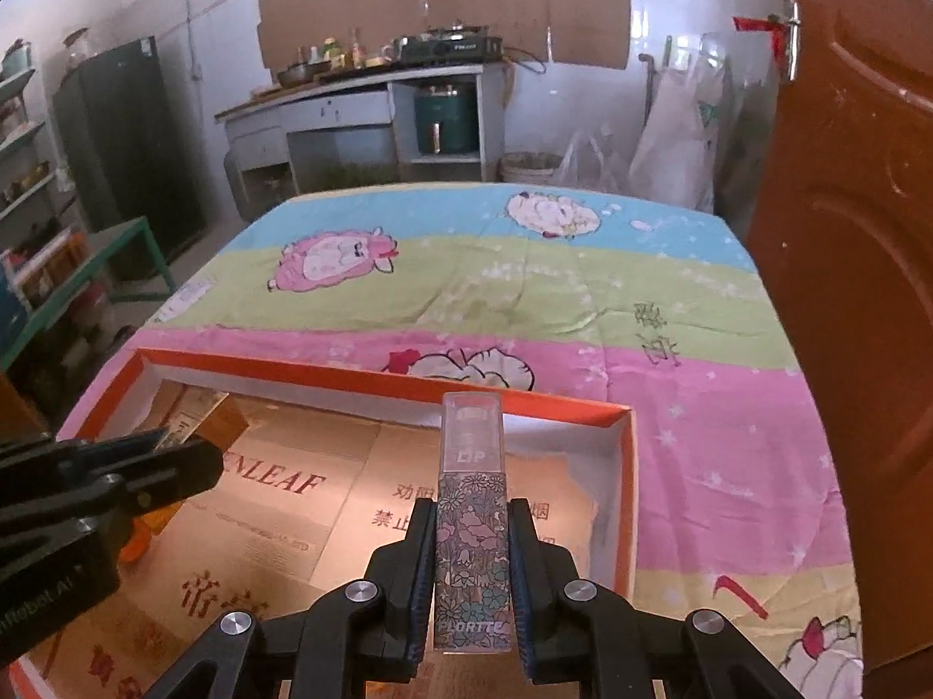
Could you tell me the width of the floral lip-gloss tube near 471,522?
1.9 centimeters
